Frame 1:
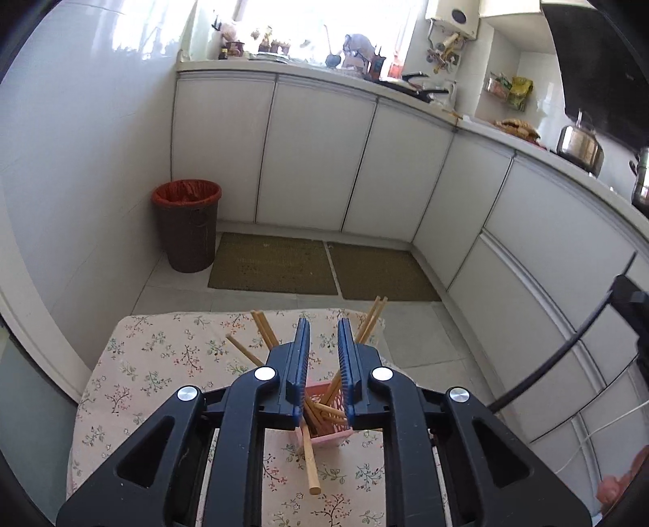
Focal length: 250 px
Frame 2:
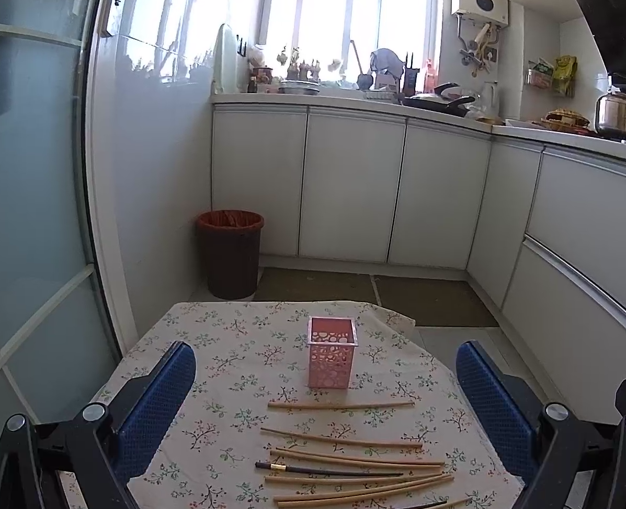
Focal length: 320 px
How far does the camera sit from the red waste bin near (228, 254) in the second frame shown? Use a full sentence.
Seen from the camera, the red waste bin near (228, 254) in the second frame shown lies at a depth of 1.148 meters.
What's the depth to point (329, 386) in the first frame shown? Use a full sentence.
In camera coordinates, point (329, 386) in the first frame shown has a depth of 0.279 meters.
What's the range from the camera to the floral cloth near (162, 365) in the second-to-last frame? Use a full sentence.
Looking through the camera, the floral cloth near (162, 365) in the second-to-last frame is about 0.326 meters away.
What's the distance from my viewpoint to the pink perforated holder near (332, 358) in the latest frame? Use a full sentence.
From the lens, the pink perforated holder near (332, 358) in the latest frame is about 0.486 meters away.
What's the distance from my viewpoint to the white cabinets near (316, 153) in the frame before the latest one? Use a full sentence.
Relative to the camera, the white cabinets near (316, 153) in the frame before the latest one sits at a depth of 0.934 meters.
